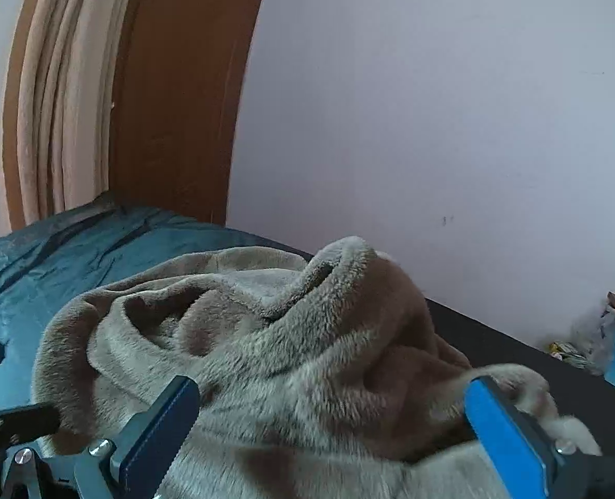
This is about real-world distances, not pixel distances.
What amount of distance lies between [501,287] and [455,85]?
0.926m

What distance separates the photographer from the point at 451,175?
1.237 metres

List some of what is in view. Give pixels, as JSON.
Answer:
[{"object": "curtain", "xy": [58, 87]}, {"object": "wooden door", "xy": [183, 87]}, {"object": "fleece garment", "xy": [287, 373]}]

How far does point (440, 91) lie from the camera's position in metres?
1.139

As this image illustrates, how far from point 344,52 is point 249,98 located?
555 mm

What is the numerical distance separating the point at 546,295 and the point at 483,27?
48.84 inches

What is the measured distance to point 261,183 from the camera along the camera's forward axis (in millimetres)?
1663

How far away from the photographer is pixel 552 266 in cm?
112.1

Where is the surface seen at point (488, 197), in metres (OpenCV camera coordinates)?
(0.755, -0.238, 1.191)

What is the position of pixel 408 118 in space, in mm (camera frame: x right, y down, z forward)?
(415, -572, 1243)

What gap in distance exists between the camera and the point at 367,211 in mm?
1461

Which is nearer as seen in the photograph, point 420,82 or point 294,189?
point 420,82

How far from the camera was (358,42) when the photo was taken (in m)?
1.215

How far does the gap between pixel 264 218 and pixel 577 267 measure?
62.96 inches

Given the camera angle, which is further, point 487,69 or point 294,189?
point 294,189

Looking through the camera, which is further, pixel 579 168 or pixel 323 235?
pixel 323 235

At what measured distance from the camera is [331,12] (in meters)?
1.209

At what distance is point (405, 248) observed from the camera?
143.4 centimetres
